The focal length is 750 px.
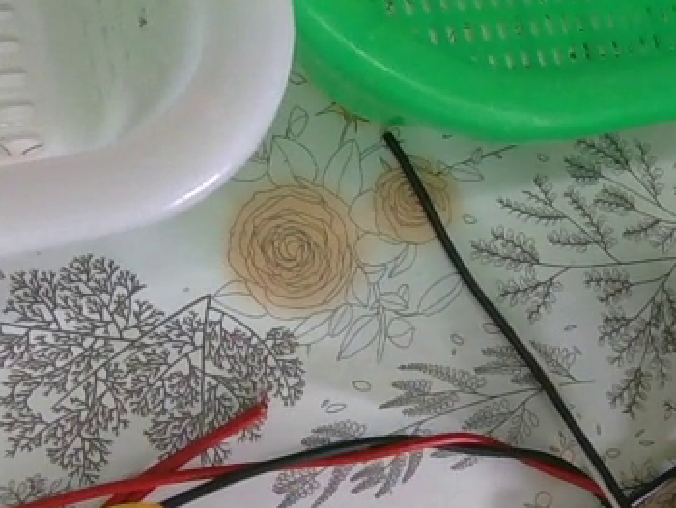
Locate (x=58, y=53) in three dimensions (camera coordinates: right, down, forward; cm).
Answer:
(-7.6, -5.5, 21.9)

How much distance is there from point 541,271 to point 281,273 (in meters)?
0.088

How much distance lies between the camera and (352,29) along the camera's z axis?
0.471 ft

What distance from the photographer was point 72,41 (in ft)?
0.707

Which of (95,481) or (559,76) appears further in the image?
(95,481)

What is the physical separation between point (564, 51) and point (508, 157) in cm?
4.8

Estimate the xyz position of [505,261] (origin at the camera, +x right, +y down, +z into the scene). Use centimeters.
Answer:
(5.6, 0.3, 24.9)

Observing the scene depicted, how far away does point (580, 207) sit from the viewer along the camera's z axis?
259 mm

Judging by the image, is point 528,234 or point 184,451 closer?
point 184,451

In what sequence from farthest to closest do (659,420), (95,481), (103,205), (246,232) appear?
1. (659,420)
2. (246,232)
3. (95,481)
4. (103,205)

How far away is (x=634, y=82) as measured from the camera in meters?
0.157

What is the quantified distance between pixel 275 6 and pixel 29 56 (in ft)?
0.383

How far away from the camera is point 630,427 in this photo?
24.8cm

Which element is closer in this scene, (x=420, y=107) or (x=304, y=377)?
(x=420, y=107)

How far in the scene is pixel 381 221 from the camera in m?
0.241

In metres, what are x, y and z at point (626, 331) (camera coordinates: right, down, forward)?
(0.102, 0.027, 0.255)

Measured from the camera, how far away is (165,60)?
14.9 cm

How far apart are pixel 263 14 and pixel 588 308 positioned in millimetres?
168

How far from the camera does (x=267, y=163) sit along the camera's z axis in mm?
236

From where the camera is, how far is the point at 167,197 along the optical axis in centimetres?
12.1

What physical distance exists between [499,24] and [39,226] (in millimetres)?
194

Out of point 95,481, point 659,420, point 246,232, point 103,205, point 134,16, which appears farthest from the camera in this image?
point 659,420

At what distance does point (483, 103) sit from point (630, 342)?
0.472 ft
